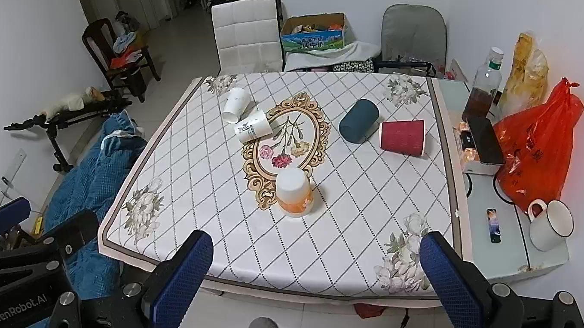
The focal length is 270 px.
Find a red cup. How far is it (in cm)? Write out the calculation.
Pixel: (402, 136)
Opposite edges: (403, 120), (403, 155)
Span in the image = 155 − 120 = 35 px
True span ≈ 9.1 cm
Depth = focal length × true span ÷ span in the image = 270 × 9.1 ÷ 35 = 70.2 cm
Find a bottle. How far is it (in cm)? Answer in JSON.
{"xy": [485, 86], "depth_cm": 64.8}
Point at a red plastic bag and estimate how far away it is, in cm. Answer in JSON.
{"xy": [536, 147], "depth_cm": 48.8}
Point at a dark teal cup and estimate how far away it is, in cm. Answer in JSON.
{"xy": [359, 119], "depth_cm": 71.3}
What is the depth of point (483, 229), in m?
0.537
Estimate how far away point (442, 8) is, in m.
1.117
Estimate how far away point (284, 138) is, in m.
0.750
